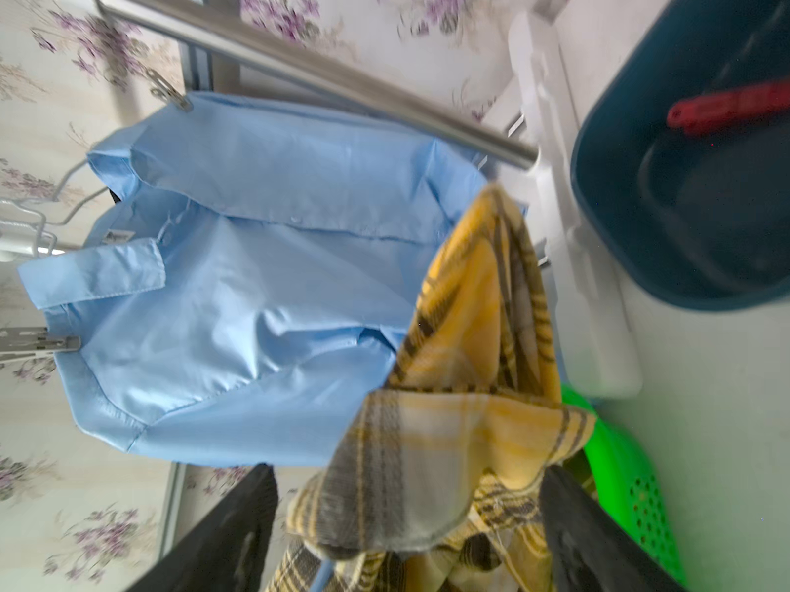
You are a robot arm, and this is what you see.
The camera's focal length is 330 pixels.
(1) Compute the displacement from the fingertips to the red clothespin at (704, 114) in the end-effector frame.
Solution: right by 19.1 centimetres, up by 8.9 centimetres, forward by 17.8 centimetres
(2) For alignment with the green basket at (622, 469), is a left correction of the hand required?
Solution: nope
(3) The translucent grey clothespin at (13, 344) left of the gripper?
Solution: yep
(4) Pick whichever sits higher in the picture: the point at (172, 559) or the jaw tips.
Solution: the jaw tips
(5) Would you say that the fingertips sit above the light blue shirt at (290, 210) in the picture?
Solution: nope
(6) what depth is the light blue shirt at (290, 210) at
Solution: about 41.1 centimetres
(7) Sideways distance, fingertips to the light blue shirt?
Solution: left by 14.4 centimetres
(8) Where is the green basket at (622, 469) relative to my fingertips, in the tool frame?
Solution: right by 12.7 centimetres, down by 8.4 centimetres, forward by 6.9 centimetres
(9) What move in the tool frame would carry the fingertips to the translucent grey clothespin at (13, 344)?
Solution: left by 32.2 centimetres, down by 6.8 centimetres, forward by 16.1 centimetres
